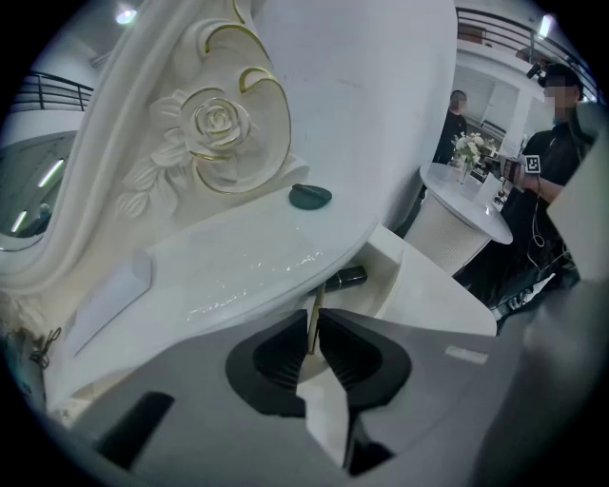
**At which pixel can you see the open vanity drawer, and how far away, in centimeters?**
(425, 292), 17.9cm

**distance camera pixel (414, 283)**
19.1cm

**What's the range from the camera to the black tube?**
16.6cm

